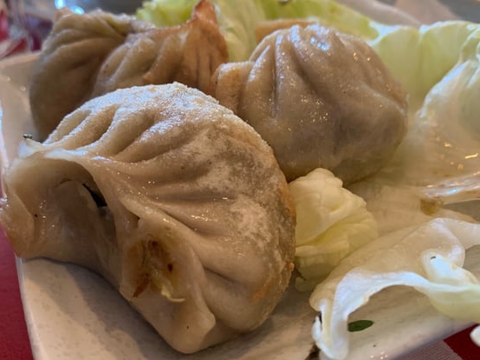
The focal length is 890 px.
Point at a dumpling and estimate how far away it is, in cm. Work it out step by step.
Pixel: (161, 210)
Edges: (28, 140), (289, 276)
Size in the image = √((289 - 28)² + (276 - 140)²) = 294 px
Actual size ≈ 7.3 cm
Distance from the camera = focal length · actual size / size in the image = 890 · 7.3 / 294 = 22.1 cm
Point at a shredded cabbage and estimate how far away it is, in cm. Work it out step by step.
Pixel: (326, 225)
Edges: (310, 290), (332, 173)
Size in the image = √((332 - 310)² + (290 - 173)²) = 119 px
Actual size ≈ 3.3 cm
Distance from the camera = focal length · actual size / size in the image = 890 · 3.3 / 119 = 24.7 cm
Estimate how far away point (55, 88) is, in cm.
29.3
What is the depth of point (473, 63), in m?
0.285
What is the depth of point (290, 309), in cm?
23.6
